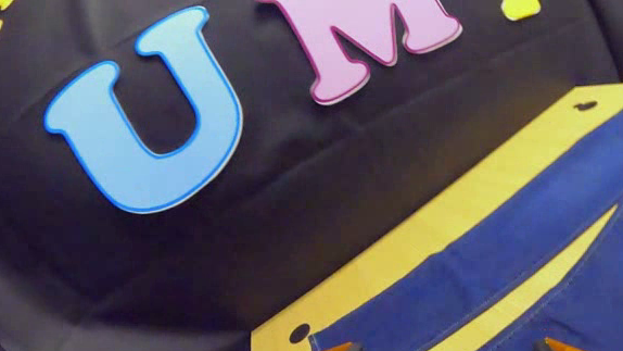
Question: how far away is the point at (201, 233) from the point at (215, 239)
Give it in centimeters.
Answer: ~2.7cm

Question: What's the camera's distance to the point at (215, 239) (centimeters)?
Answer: ~55.6cm

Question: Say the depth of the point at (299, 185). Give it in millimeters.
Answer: ~569mm

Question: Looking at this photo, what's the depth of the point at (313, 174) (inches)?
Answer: ~22.5in

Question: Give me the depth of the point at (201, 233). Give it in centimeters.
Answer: ~54.7cm

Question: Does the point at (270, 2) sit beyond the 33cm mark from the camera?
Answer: Yep

